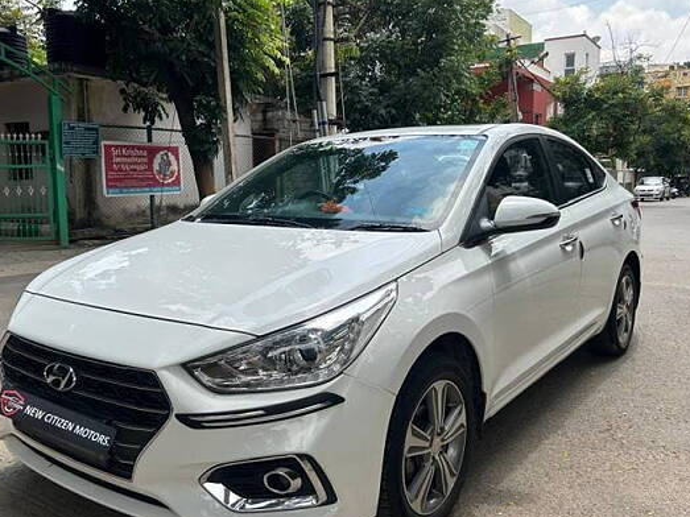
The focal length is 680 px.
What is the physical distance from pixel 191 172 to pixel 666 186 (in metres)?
32.5

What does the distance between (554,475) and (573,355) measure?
2.04 metres

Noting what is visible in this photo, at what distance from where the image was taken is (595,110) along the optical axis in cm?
3399

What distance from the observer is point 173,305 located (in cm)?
239

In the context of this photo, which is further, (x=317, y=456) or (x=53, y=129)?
(x=53, y=129)

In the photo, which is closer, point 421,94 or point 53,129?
point 53,129

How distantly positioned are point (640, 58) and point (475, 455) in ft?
133

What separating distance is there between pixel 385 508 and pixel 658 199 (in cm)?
3980

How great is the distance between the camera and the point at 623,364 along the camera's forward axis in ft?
16.4

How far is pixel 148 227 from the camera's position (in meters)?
14.3

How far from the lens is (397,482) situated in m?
2.45

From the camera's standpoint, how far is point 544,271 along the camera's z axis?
11.7ft

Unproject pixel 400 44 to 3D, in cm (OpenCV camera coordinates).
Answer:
(138, -535, 1705)

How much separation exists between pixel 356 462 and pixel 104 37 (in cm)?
1205

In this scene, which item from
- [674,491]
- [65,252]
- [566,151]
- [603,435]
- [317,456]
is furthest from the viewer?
[65,252]

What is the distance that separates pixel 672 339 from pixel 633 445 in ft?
7.76

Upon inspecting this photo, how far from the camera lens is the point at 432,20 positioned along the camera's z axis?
54.4ft

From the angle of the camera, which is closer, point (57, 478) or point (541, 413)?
point (57, 478)

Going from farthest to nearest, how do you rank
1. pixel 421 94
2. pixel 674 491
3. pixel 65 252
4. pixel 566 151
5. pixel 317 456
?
pixel 421 94 → pixel 65 252 → pixel 566 151 → pixel 674 491 → pixel 317 456

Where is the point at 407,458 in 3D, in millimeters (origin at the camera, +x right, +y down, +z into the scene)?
(231, 747, 2549)

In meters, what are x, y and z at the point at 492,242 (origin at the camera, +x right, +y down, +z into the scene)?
(0.68, -0.08, 3.17)

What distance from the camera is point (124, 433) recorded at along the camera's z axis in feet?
7.24

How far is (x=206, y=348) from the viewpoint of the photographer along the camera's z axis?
7.12 ft
